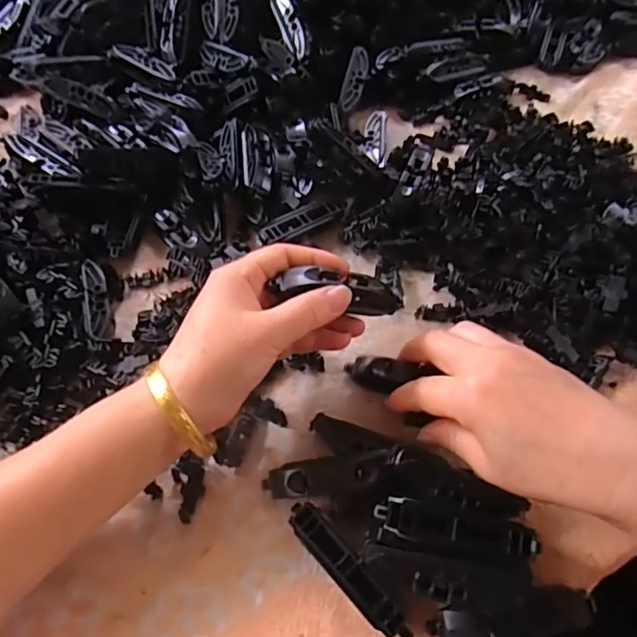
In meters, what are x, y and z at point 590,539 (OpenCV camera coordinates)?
(0.147, 0.119, 0.275)

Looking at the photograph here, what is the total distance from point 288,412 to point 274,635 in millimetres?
120

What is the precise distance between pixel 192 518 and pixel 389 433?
12.6cm

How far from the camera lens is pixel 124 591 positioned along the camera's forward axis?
0.272 metres

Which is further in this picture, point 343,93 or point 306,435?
point 343,93

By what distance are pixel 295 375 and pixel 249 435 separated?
48 mm

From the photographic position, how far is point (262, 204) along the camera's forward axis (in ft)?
1.291

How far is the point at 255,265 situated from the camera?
27.9 cm

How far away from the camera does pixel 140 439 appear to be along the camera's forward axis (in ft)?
0.785

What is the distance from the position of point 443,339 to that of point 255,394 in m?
0.122

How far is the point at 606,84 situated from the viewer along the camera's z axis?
472 millimetres

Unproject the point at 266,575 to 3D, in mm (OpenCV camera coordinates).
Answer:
(-28, 138, 275)

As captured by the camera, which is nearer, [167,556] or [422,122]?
[167,556]

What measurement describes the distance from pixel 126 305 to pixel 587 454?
12.03 inches

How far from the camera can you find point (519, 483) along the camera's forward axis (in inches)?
9.53

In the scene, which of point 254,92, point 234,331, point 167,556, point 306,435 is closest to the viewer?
point 234,331

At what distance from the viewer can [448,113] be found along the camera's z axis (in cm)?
45.7

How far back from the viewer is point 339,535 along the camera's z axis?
27.0 centimetres

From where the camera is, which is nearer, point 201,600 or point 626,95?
point 201,600

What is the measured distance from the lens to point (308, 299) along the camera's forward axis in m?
0.270

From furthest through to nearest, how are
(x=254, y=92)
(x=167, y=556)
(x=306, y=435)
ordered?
(x=254, y=92) > (x=306, y=435) > (x=167, y=556)

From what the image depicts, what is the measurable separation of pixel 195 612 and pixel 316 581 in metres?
0.064

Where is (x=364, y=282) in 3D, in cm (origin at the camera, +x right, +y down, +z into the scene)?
(2.7, -2.1, 30.1)
